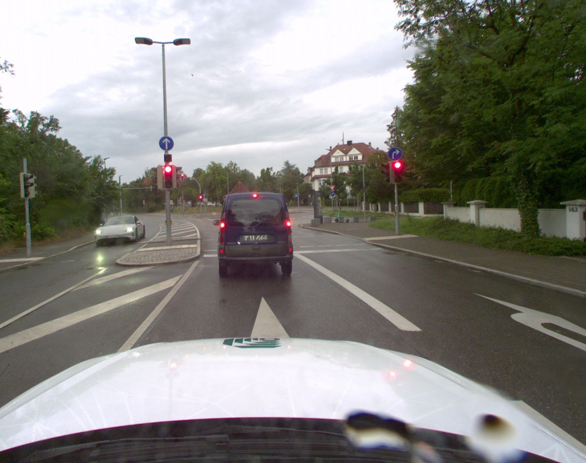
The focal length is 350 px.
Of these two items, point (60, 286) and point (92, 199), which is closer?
point (60, 286)

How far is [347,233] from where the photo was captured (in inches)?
708

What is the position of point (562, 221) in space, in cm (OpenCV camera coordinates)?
(693, -31, 1021)

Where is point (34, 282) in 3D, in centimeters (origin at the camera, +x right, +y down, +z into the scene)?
(-608, 118, 750)

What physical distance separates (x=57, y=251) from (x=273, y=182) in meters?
63.9

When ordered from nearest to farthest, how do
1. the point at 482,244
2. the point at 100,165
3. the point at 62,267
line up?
1. the point at 62,267
2. the point at 482,244
3. the point at 100,165

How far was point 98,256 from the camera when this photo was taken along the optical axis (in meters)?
11.5

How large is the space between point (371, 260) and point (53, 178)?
1835cm

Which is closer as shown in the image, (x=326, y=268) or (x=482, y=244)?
(x=326, y=268)

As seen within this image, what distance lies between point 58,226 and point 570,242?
24611mm

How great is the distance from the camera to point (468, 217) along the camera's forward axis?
14.3m

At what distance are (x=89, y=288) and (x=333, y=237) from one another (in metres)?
11.1

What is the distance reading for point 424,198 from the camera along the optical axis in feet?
125

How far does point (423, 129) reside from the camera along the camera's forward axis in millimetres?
15593

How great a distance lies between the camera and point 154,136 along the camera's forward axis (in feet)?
42.6

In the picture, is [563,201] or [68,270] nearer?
[68,270]

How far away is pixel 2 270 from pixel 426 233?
15.4 m

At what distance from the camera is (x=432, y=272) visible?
7987 millimetres

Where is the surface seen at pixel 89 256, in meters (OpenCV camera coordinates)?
(-7.51, 0.90, 11.92)

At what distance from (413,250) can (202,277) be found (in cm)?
655

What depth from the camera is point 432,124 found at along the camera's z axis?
17.4 meters

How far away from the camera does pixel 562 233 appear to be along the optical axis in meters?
10.2

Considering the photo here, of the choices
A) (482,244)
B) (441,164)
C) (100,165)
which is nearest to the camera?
(482,244)
